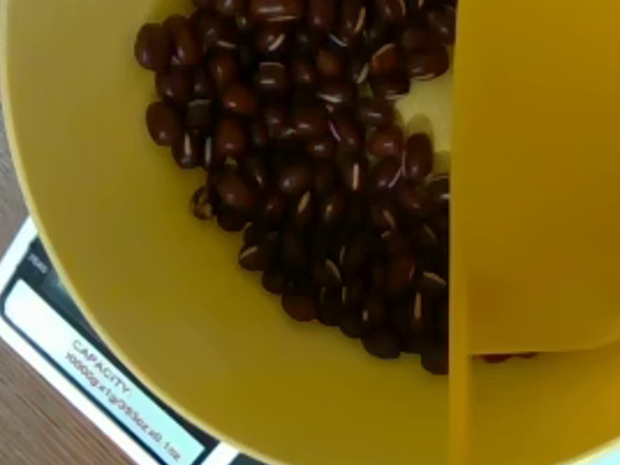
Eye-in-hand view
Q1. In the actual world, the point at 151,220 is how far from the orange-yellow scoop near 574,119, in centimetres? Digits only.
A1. 8

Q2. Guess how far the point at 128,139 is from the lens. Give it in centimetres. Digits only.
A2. 15

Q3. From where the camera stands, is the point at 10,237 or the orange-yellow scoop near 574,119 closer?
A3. orange-yellow scoop near 574,119

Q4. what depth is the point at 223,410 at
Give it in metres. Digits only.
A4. 0.12

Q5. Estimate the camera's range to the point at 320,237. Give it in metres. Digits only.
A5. 0.15

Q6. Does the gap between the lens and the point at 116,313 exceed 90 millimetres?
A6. Yes.

